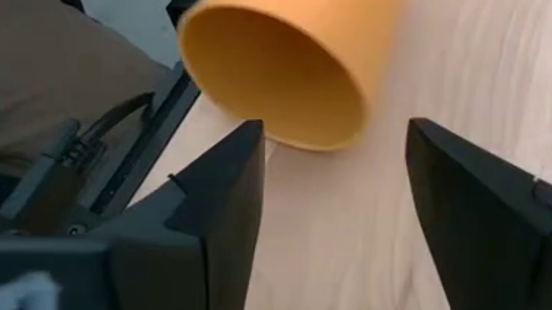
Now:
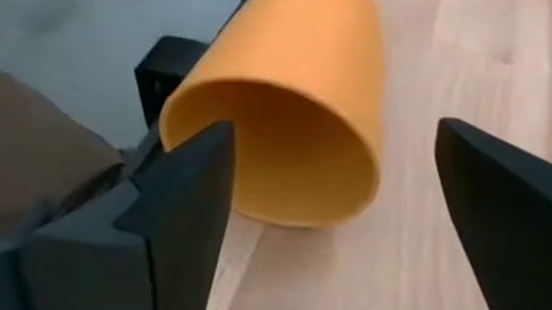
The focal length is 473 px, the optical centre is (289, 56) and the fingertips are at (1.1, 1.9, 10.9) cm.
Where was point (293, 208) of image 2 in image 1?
[297, 131]
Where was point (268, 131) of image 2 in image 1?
[273, 58]
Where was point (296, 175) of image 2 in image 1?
[297, 99]
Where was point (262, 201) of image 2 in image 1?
[271, 121]
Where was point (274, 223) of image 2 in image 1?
[282, 142]
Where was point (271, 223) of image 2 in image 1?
[279, 142]
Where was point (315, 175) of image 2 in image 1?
[312, 99]
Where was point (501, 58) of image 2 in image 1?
out of view
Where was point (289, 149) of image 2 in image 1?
[292, 75]
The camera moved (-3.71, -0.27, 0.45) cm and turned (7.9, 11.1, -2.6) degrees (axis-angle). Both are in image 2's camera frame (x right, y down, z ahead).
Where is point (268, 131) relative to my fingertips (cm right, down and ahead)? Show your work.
Match in image 1: (273, 58)
Lens distortion: small
With the camera's turn undone = (273, 58) rotated by (-7.9, -11.1, 2.6) degrees = (177, 122)
Shift in x = 177 - 268 = -91 px
Pixels from centre = 177 - 289 = -112 px
Depth = (focal length × move right - pixels from centre × move ahead) / shift = (473 × (-3.71) - (-112) × 0.45) / (-91) = (-1754.83 - (-50.4)) / (-91) = -1704.43 / (-91) = 18.7 cm
Right of the camera = (x - centre x) × depth / focal length = (268 - 289) × 18.7 / 473 = -0.8 cm
Down from the camera = (y - centre y) × depth / focal length = (131 - 56) × 18.7 / 473 = 3.0 cm
Offset = (right, down, depth) - fingertips = (-0.8, 3.0, 18.7) - (1.1, 1.9, 10.9) = (-1.9, 1.1, 7.8) cm
Between the fingers? no
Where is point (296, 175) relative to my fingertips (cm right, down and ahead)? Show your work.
Match in image 1: (297, 99)
Lens distortion: small
With the camera's turn undone = (297, 99) rotated by (-7.9, -11.1, 2.6) degrees = (200, 166)
Shift in x = 200 - 296 = -96 px
Pixels from centre = 200 - 289 = -89 px
Depth = (focal length × move right - pixels from centre × move ahead) / shift = (473 × (-3.71) - (-89) × 0.45) / (-96) = (-1754.83 - (-40.05)) / (-96) = -1714.78 / (-96) = 17.9 cm
Right of the camera = (x - centre x) × depth / focal length = (296 - 289) × 17.9 / 473 = 0.3 cm
Down from the camera = (y - centre y) × depth / focal length = (175 - 56) × 17.9 / 473 = 4.5 cm
Offset = (right, down, depth) - fingertips = (0.3, 4.5, 17.9) - (1.1, 1.9, 10.9) = (-0.8, 2.6, 7.0) cm
Between the fingers? no
